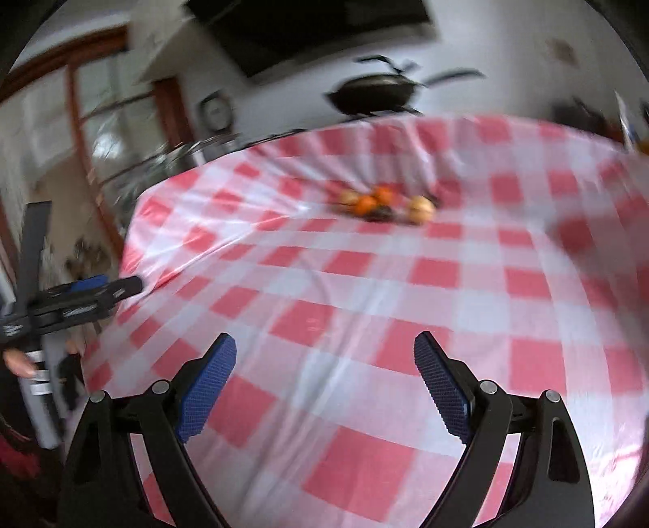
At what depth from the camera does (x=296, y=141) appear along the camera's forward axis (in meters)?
0.489

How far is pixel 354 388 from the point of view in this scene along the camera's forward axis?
17.4 centimetres

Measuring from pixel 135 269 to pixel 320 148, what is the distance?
0.437 metres

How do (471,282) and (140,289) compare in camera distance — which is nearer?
(140,289)

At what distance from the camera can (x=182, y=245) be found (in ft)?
1.403

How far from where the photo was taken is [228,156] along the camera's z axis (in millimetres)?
522

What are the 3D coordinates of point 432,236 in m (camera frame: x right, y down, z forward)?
(0.153, -0.048, 0.334)

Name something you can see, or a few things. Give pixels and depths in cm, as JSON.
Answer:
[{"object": "yellow fruit", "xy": [422, 208], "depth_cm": 35.2}]

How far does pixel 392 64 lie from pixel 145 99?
1.690m

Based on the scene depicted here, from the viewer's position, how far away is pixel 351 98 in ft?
1.947

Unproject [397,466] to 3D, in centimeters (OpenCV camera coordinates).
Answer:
(4.4, 12.1, 11.5)

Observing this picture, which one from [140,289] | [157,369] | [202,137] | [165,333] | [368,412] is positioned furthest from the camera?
[202,137]

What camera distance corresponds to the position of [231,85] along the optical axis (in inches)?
41.23

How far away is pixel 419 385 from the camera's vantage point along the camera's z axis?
0.161 meters

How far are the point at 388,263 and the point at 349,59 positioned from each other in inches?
38.66

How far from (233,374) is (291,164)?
18.20 inches

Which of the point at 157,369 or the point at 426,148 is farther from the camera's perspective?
the point at 426,148

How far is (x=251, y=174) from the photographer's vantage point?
1.726 ft
